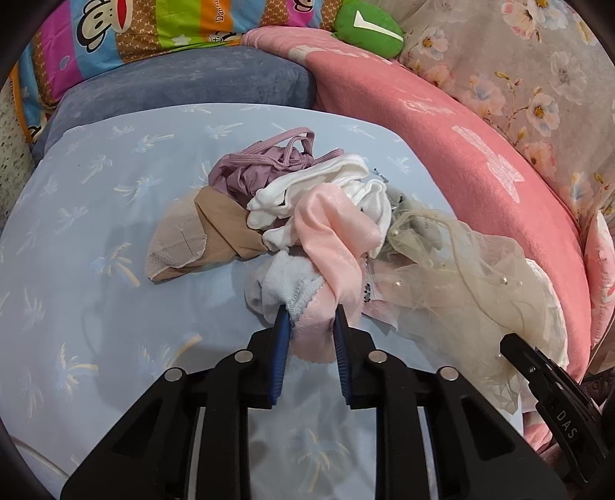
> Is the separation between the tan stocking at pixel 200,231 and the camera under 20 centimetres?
Yes
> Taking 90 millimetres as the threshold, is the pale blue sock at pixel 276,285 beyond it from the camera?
Yes
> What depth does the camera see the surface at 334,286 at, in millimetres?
Approximately 122 millimetres.
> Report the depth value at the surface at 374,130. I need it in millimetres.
Estimated at 359 millimetres.
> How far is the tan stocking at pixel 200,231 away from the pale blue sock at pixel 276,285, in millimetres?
Somewhere around 73 millimetres.
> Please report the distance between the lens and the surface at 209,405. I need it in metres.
Maybe 0.052 metres.
